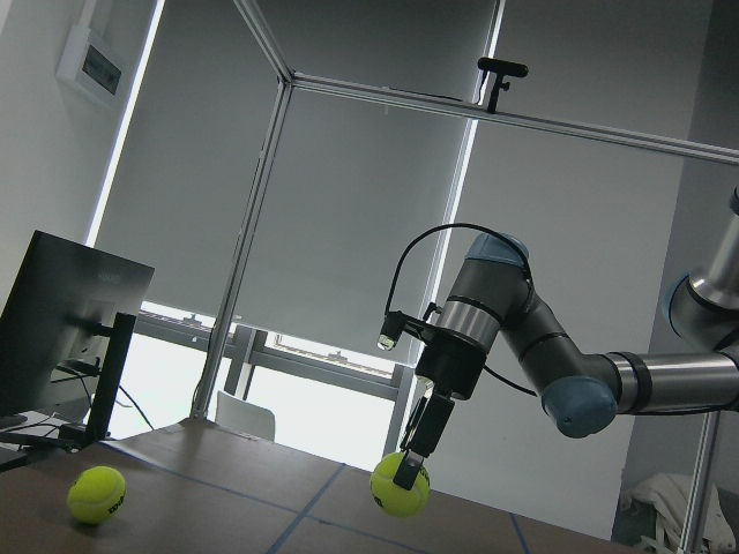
The distance between the camera and the spot at column 192, row 142 comes out to 8.8 feet.
The range from the camera to the spot at column 208, row 432 is 4.1 feet.
The range from the camera to the spot at column 554, row 215 is 8.1 feet.
In terms of distance to the camera, between the spot at column 200, row 409 and the spot at column 346, row 178 the larger belongs to the spot at column 346, row 178.
Comparing the spot at column 433, row 441 with the spot at column 346, row 196, the object at greater depth is the spot at column 346, row 196.
